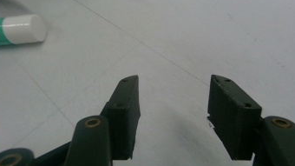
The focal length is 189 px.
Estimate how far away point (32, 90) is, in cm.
15.9
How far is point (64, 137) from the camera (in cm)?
13.6
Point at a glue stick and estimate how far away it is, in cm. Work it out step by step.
Location: (8, 29)
Opposite edges: (7, 17), (10, 43)
Size in pixels = √((10 − 7)² + (43 − 17)²) = 26 px
Actual size ≈ 2.3 cm
Depth = focal length × actual size ÷ size in pixels = 189 × 2.3 ÷ 26 = 16.7 cm
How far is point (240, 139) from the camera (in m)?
0.072
